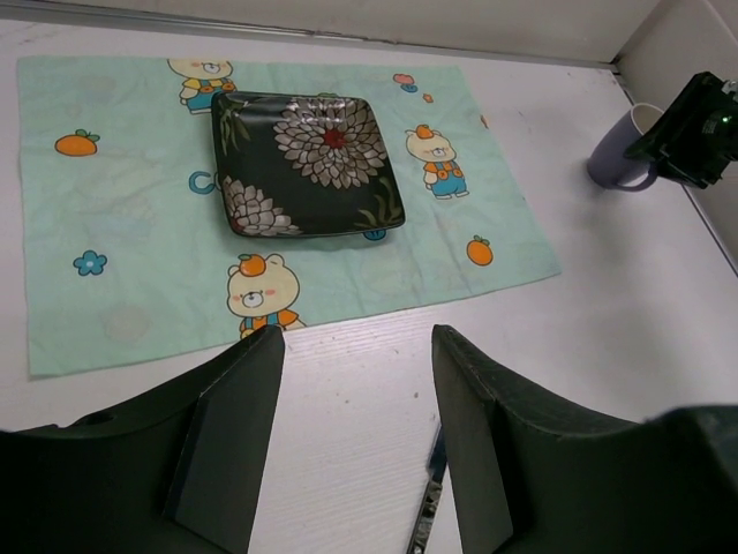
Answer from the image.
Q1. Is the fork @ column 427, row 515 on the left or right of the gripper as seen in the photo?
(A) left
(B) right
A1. B

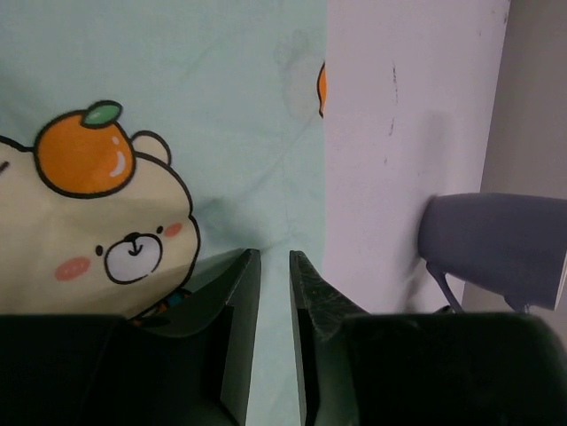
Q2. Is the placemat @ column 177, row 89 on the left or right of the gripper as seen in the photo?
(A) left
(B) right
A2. A

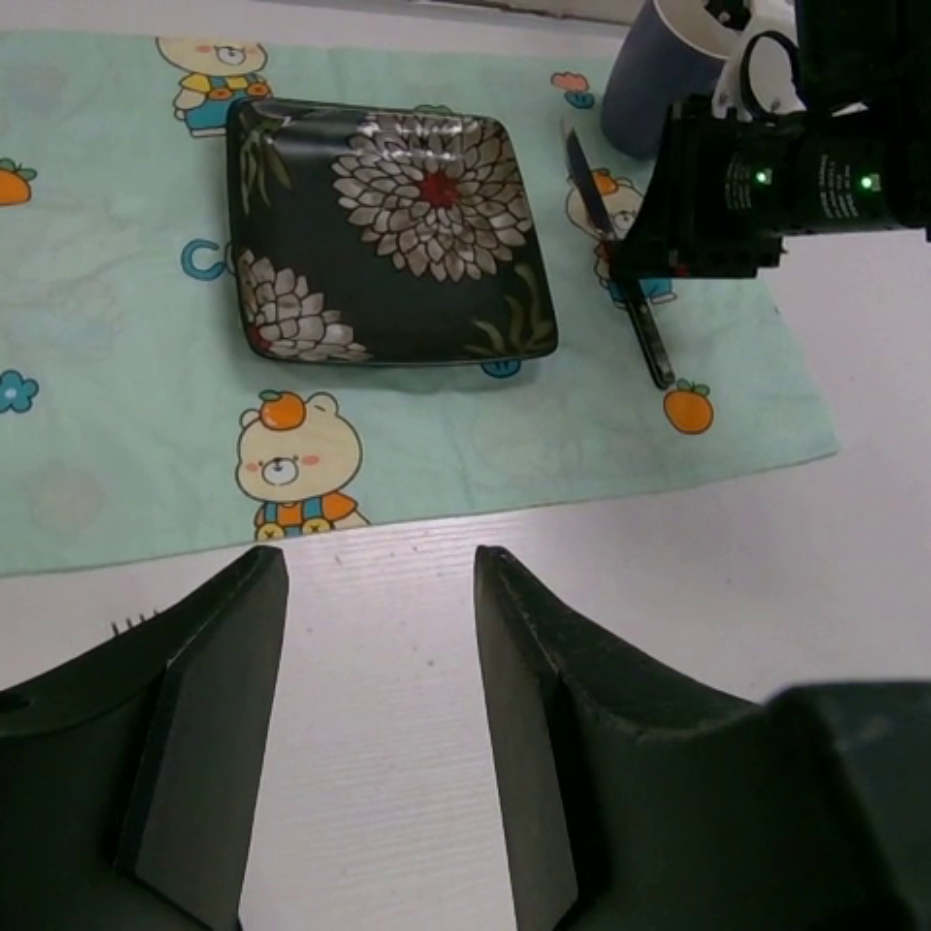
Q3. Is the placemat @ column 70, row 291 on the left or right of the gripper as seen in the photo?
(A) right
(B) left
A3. B

